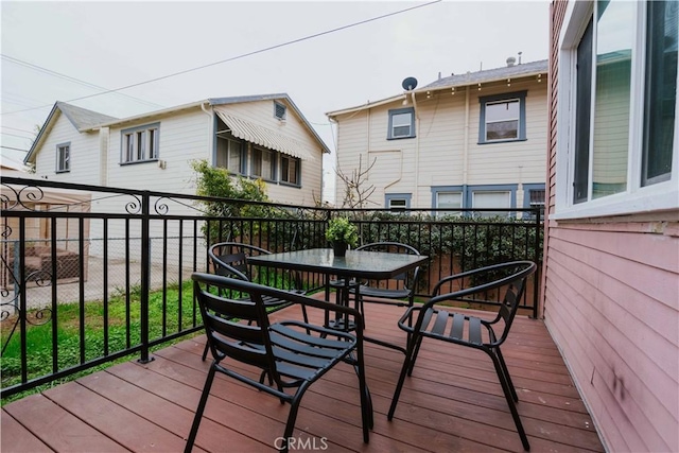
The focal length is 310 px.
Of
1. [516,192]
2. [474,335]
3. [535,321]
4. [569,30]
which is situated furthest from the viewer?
[516,192]

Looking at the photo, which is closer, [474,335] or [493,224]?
[474,335]

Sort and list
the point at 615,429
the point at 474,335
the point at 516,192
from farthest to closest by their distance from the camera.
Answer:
the point at 516,192, the point at 474,335, the point at 615,429

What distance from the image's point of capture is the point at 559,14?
8.82ft

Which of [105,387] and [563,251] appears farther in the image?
[563,251]

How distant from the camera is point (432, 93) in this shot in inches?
318

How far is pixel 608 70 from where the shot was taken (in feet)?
5.33

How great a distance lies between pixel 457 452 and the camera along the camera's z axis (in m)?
1.23

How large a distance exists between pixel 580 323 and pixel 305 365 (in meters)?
1.61

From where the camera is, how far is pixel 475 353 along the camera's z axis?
7.11 feet

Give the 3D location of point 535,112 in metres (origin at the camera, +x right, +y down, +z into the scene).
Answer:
(4.55, -2.64, 7.19)

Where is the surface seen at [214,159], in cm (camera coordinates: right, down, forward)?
(-309, -165, 765)

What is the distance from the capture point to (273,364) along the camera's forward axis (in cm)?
101

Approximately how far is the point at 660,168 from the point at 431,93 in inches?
311

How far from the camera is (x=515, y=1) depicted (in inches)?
222

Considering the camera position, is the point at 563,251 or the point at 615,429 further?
the point at 563,251

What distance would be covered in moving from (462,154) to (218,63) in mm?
7326

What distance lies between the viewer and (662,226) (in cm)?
91

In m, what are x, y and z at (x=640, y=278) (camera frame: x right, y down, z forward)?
(1.03, 0.18, 1.06)

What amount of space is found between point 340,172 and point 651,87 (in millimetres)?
8331

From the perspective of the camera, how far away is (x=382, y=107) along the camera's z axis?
28.9 ft

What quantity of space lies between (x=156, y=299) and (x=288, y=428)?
4313 mm

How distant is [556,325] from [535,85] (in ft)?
22.5
